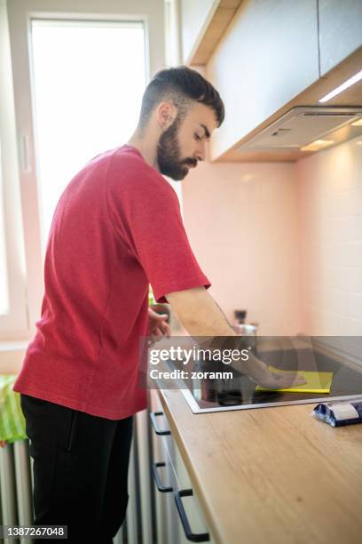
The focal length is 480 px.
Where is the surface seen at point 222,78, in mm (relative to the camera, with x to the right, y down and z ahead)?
(130, -607, 1506)

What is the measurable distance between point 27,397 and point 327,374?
0.73 meters

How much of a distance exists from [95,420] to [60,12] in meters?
1.51

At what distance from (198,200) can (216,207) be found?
7 centimetres

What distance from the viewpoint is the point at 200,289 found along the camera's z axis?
0.93 m

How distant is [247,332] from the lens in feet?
5.21

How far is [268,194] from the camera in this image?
181cm

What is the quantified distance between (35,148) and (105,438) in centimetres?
119

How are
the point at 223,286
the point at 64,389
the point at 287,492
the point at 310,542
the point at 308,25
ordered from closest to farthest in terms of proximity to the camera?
the point at 310,542 < the point at 287,492 < the point at 308,25 < the point at 64,389 < the point at 223,286

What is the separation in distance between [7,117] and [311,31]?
1.35 meters

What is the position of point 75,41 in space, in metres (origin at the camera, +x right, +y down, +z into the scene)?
(-0.41, -0.90, 1.87)

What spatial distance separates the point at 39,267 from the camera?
6.10 feet

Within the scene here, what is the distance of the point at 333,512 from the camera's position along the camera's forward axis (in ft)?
2.10

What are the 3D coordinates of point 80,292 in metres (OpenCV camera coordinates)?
(-0.22, 0.05, 1.04)

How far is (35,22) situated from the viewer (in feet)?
5.98

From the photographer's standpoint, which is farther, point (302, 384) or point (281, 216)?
point (281, 216)

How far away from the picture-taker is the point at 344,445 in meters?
0.83

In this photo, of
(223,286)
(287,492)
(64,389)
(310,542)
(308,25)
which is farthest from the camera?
(223,286)

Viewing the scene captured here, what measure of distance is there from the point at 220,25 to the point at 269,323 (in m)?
1.03

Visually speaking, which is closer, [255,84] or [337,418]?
[337,418]

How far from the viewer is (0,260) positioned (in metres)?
1.90

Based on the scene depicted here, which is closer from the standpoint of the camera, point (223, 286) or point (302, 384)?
point (302, 384)

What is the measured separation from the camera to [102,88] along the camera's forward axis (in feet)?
6.18
